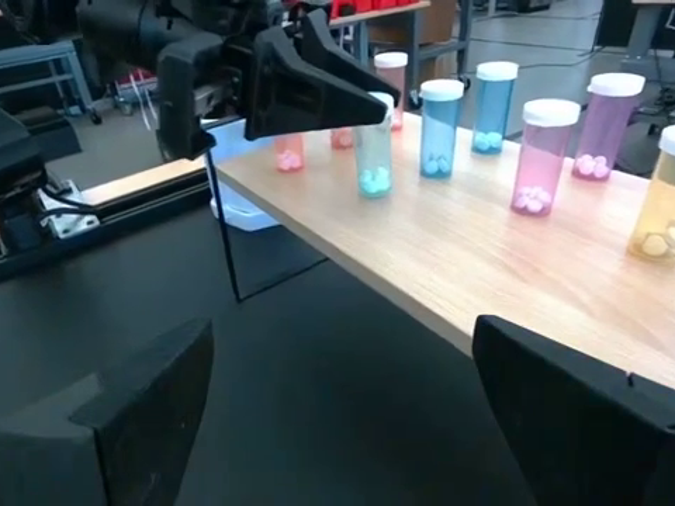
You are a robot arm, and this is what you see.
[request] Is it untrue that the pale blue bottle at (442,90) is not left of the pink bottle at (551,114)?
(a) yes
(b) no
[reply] a
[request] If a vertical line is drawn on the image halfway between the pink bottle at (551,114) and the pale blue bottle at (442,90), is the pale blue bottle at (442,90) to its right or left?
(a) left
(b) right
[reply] a
